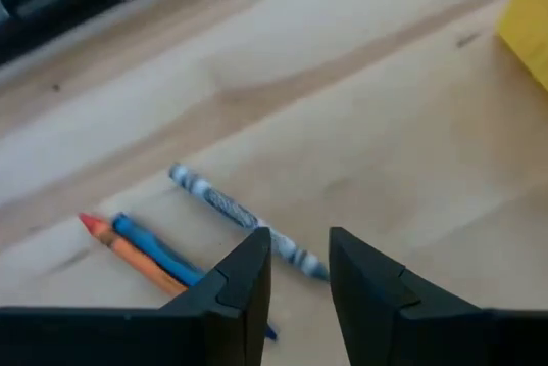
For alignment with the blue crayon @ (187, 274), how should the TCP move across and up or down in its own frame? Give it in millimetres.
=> 49 millimetres left, 32 millimetres down.
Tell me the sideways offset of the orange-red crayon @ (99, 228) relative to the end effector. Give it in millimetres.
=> 92 millimetres left.
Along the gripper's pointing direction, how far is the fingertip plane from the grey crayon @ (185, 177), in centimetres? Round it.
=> ~5 centimetres.
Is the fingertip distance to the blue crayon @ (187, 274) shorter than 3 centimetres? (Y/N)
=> N.
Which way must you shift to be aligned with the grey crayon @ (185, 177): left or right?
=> Left.
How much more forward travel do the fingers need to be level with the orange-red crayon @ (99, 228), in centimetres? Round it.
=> ~4 centimetres.
